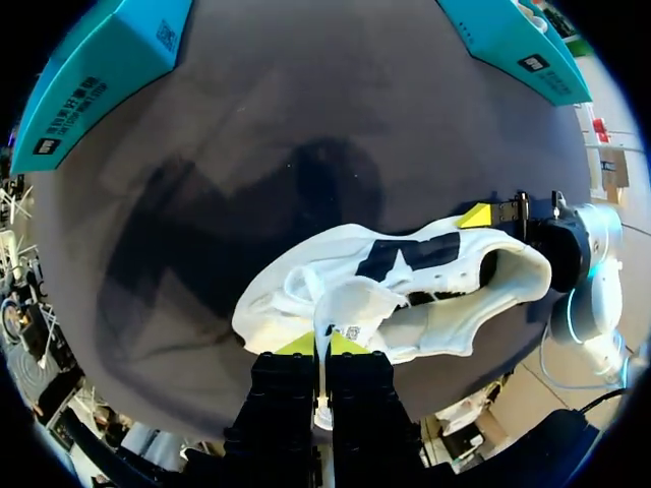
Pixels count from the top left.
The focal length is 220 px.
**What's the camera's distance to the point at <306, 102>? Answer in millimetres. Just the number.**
173

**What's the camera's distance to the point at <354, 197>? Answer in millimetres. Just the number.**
198

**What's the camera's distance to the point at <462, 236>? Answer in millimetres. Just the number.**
150

